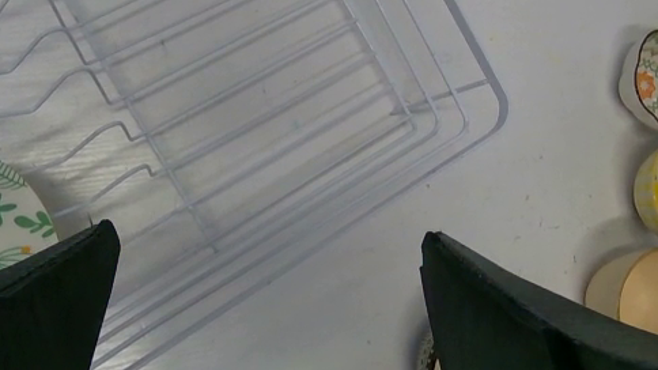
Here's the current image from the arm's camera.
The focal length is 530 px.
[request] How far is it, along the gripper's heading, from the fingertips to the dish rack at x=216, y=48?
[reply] about 26.5 cm
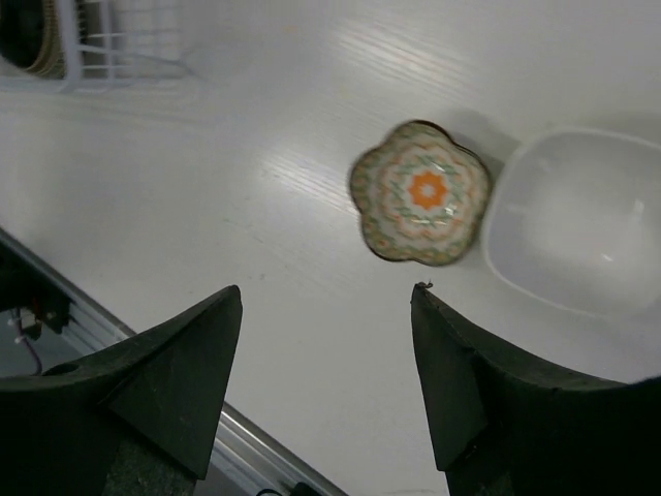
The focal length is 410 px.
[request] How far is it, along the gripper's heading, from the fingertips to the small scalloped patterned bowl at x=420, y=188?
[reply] about 15.0 cm
